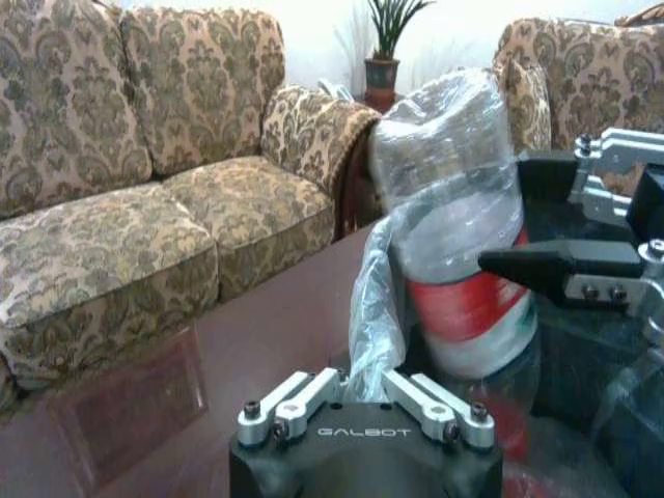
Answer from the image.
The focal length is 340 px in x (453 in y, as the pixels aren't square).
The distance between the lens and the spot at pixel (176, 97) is 148cm.
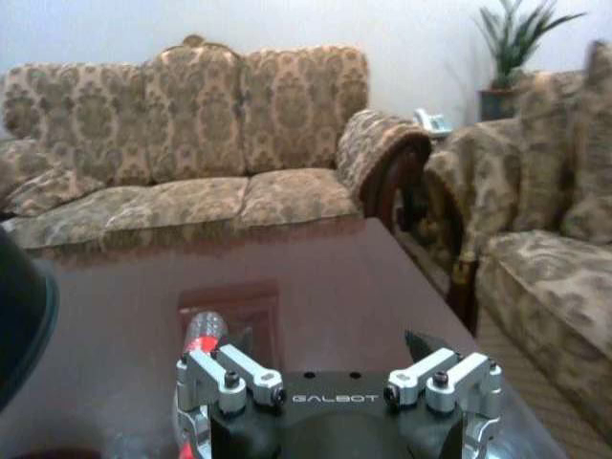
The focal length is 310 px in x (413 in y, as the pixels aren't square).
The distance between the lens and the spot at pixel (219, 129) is 179cm.
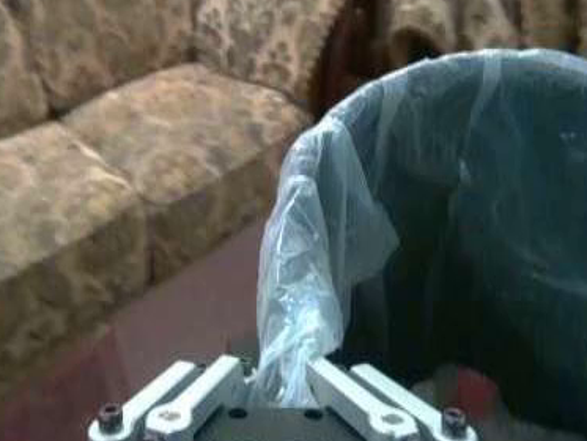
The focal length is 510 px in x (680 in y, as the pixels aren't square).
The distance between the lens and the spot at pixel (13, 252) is 97cm.
